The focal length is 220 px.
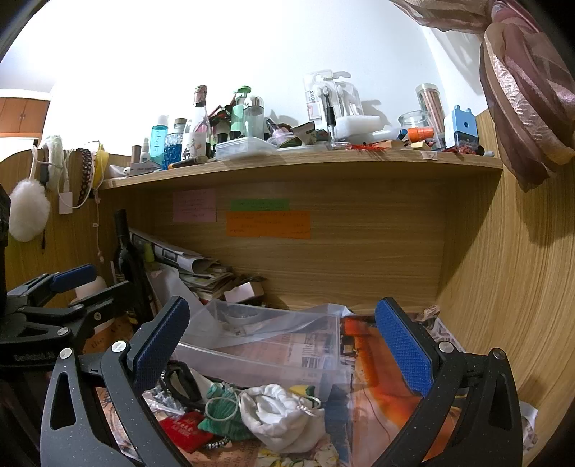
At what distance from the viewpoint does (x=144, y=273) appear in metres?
0.399

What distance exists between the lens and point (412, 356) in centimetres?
6.8

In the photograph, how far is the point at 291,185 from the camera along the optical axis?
485 millimetres

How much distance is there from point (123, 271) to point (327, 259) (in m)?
0.446

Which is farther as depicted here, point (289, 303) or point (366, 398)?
point (289, 303)

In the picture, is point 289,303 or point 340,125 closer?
point 340,125

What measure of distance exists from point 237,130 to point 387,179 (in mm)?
329

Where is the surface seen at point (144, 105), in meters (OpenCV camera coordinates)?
(-0.493, -0.475, 0.576)

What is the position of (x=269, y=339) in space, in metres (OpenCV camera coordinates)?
(-0.027, 0.210, 0.426)

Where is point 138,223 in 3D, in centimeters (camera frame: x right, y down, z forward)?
(-41.0, -4.1, 53.6)

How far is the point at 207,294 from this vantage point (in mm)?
464

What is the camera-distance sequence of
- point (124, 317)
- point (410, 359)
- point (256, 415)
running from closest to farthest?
point (410, 359) < point (256, 415) < point (124, 317)

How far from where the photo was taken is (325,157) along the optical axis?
0.251 m

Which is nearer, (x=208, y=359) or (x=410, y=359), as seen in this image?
(x=410, y=359)

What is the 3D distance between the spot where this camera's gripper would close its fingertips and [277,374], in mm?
196

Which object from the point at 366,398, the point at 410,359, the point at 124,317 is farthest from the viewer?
the point at 124,317

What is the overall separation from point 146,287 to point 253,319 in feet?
0.798

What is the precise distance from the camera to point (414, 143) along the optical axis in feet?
0.771

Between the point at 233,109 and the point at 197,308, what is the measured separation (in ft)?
1.455

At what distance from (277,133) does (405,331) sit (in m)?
0.390

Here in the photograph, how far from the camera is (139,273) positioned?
0.389 meters

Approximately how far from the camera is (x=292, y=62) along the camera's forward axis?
444 millimetres

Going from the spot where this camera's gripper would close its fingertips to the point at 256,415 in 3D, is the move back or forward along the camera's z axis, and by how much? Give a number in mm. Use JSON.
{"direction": "forward", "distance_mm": 61}

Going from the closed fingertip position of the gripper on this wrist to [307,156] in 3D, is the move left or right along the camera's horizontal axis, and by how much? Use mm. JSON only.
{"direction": "right", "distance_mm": 30}

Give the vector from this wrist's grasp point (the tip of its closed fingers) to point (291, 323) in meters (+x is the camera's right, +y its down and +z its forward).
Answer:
(0.020, 0.145, 0.318)

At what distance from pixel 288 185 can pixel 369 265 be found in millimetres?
257

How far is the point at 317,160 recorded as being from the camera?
255mm
